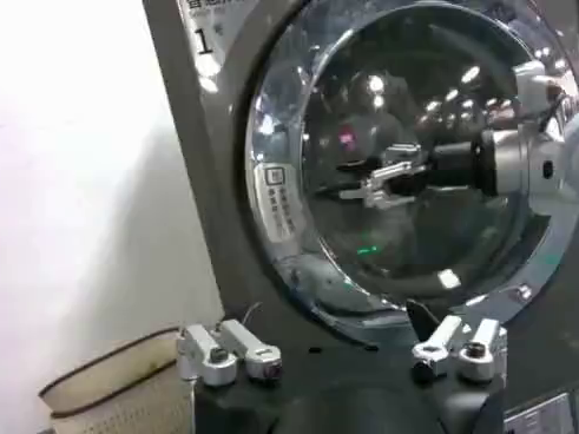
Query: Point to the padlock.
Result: No padlock in view, so I can't say.
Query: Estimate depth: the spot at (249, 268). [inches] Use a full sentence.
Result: The camera is separated from the spot at (249, 268) by 21.0 inches.
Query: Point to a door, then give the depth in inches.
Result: (414, 96), 24.0 inches
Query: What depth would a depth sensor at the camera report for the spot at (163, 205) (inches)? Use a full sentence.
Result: From the lens, the spot at (163, 205) is about 52.6 inches away.
